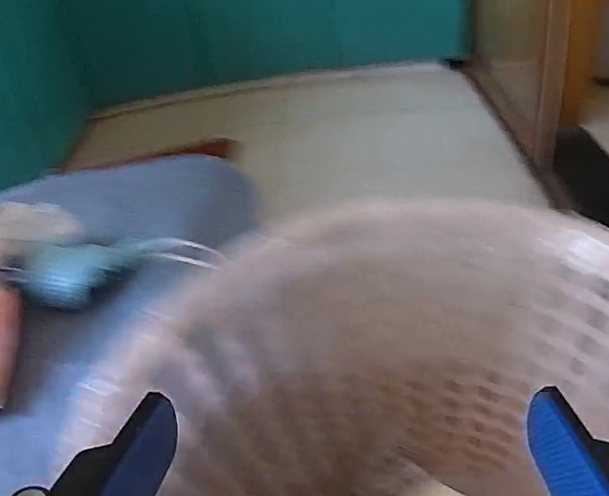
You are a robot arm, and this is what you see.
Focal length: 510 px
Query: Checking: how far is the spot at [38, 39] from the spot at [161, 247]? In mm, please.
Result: distance from the spot at [38, 39] to the spot at [161, 247] is roughly 1323 mm
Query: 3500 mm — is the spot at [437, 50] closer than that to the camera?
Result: yes
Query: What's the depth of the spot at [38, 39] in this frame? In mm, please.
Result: The spot at [38, 39] has a depth from the camera of 1261 mm.
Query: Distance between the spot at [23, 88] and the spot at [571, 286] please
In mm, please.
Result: The actual distance between the spot at [23, 88] and the spot at [571, 286] is close to 1420 mm.
